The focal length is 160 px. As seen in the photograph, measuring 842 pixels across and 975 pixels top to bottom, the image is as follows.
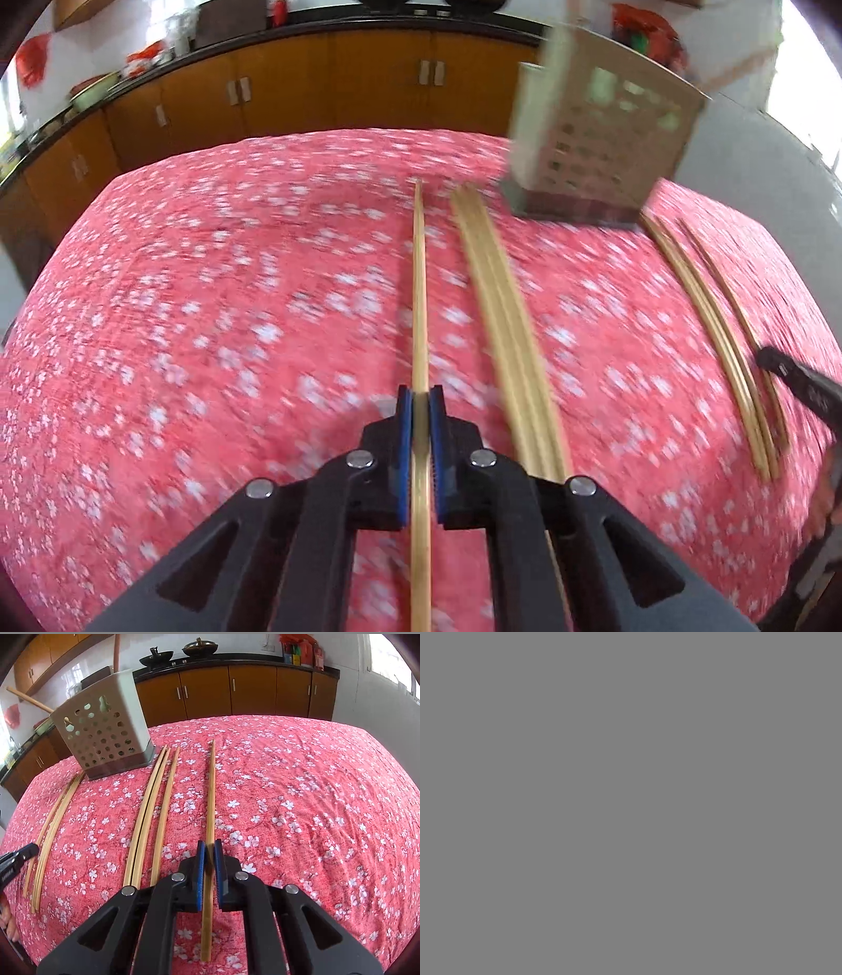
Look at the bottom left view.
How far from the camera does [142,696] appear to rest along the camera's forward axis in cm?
100.9

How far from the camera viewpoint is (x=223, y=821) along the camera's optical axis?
0.147 metres

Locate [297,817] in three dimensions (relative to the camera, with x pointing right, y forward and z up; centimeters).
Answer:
(8.4, 14.0, -1.2)

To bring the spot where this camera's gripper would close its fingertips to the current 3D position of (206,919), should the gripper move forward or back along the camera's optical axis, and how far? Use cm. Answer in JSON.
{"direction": "back", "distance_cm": 3.6}

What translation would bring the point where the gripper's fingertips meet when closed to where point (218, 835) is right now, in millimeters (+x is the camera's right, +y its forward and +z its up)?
(7, 9, 10)

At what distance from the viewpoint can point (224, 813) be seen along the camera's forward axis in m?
0.153

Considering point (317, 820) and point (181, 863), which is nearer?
point (181, 863)

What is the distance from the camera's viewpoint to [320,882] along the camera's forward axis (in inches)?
3.82

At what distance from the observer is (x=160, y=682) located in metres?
0.948

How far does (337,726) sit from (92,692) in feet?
1.709

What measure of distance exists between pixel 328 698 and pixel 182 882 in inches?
75.86

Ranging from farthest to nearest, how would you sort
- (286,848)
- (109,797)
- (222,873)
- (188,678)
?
1. (188,678)
2. (109,797)
3. (286,848)
4. (222,873)

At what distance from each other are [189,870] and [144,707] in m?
1.401

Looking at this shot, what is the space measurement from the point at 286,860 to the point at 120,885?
0.469ft

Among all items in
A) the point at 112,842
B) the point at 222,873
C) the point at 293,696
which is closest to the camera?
the point at 222,873

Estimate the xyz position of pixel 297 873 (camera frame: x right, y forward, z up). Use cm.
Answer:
(7.0, 10.6, -5.4)

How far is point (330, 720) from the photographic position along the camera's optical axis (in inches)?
49.02

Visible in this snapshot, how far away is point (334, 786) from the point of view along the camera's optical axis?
15.9 centimetres

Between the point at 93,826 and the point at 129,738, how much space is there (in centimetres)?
12.3

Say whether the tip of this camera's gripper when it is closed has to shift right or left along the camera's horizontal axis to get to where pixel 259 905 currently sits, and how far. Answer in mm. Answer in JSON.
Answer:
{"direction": "right", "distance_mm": 20}

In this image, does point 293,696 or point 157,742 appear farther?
point 293,696

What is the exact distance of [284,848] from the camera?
0.122m

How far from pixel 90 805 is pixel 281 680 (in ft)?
5.054

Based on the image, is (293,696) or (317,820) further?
(293,696)

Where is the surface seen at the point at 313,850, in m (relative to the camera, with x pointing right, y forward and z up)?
(0.091, 0.117, -0.040)

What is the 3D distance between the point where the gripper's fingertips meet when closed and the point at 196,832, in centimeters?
2.2

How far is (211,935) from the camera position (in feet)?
0.280
